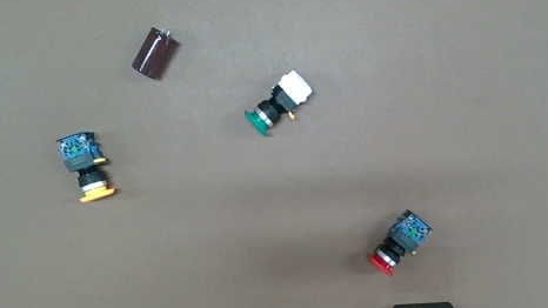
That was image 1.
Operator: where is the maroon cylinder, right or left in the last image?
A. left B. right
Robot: A
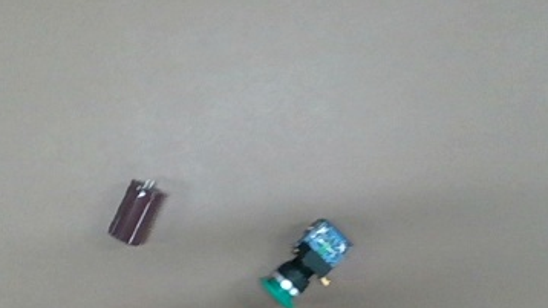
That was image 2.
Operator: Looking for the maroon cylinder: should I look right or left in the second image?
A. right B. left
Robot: B
